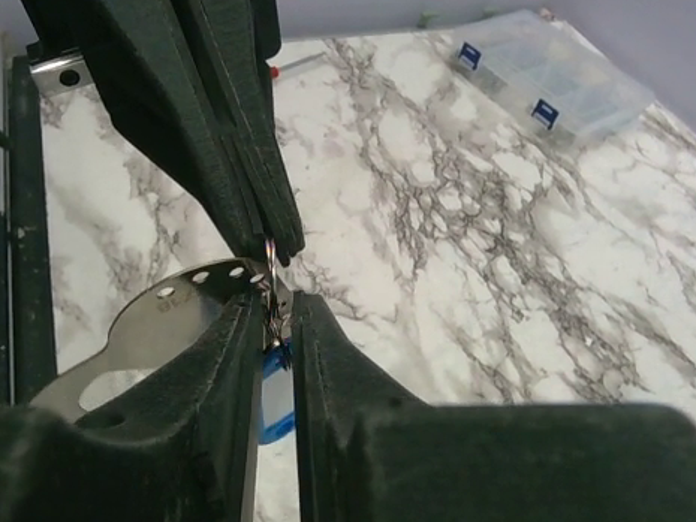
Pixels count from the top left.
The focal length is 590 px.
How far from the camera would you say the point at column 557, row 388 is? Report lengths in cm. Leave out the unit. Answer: 45.5
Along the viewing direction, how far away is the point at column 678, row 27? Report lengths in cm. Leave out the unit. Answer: 70.5
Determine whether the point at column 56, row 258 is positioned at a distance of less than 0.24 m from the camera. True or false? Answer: false
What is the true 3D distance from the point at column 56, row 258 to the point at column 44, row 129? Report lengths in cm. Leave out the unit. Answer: 16.5
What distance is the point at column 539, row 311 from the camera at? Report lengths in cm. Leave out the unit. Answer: 49.8
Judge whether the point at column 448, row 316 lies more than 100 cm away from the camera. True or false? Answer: false
